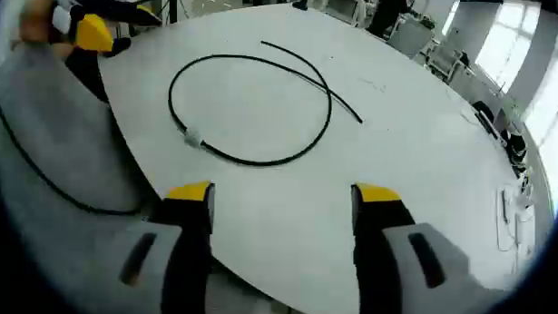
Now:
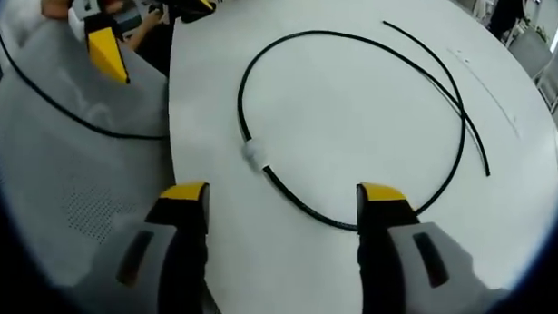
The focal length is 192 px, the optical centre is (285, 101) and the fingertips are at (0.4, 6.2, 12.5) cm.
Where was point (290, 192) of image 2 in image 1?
[221, 152]
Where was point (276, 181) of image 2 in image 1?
[211, 148]
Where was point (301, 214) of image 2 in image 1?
[231, 163]
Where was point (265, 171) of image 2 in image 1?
[202, 145]
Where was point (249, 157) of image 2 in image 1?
[189, 141]
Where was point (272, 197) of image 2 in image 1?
[210, 159]
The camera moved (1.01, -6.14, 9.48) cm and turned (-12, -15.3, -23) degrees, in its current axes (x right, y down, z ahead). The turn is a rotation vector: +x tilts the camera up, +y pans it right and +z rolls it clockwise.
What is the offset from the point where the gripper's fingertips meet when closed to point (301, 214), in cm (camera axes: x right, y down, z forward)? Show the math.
Same point in image 1: (231, 163)
Lens distortion: too large to triangulate
Depth by eye ≈ 15.8 cm
Right of the camera ≈ 1.5 cm
Down from the camera ≈ 10.7 cm
Offset = (right, down, depth) − fingertips = (1.5, 10.7, 15.8) − (0.4, 6.2, 12.5) = (1.1, 4.5, 3.3) cm
If I closed now, would that point be between the fingertips? no
